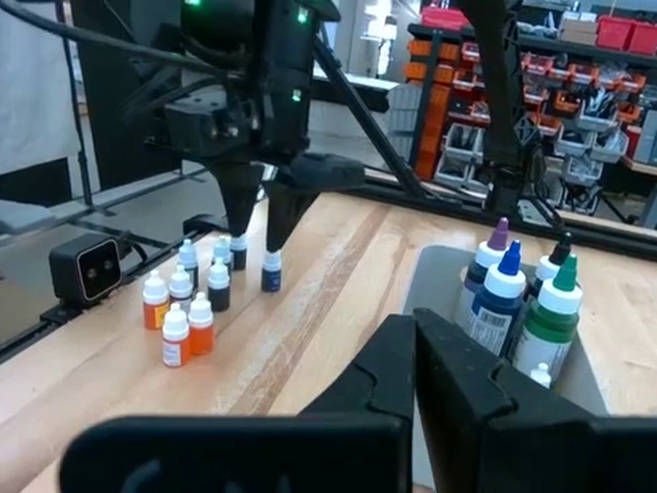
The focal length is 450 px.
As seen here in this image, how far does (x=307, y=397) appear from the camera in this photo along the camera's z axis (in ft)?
1.046

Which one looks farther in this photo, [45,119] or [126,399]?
[45,119]

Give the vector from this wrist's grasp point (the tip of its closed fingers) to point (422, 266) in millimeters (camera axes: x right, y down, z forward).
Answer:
(62, -2, 274)

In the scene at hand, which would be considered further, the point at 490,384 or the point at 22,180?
the point at 22,180

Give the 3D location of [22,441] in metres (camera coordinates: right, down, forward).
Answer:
(-0.174, 0.112, 0.268)

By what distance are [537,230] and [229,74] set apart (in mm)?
535

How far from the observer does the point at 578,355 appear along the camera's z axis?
0.313m

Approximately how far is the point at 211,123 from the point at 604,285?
1.665ft

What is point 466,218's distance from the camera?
697mm

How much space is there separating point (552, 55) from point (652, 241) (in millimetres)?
1621

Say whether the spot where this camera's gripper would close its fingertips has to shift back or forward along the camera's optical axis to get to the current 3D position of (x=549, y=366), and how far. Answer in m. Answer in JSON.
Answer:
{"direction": "forward", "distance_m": 0.198}

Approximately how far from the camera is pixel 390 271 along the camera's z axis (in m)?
0.511

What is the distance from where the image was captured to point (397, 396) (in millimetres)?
63

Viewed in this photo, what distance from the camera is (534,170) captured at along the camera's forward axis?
647 millimetres

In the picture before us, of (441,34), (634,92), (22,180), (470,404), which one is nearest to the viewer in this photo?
(470,404)

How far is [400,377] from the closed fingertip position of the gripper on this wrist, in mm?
40

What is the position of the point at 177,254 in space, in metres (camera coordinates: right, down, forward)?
(-0.162, 0.008, 0.495)

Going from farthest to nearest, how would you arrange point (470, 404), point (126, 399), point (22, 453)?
point (126, 399) → point (22, 453) → point (470, 404)

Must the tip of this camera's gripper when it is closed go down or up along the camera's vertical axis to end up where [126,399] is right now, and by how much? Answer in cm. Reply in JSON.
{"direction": "down", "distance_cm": 8.2}

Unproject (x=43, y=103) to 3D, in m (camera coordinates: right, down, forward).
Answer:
(-1.320, -0.666, 2.182)

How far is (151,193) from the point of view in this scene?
114.26 inches

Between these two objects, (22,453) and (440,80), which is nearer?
(22,453)

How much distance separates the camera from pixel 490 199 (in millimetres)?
689

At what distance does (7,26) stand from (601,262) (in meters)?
2.373

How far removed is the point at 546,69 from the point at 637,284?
5.636ft

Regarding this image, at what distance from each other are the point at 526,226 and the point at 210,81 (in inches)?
20.94

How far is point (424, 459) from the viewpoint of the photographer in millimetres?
271
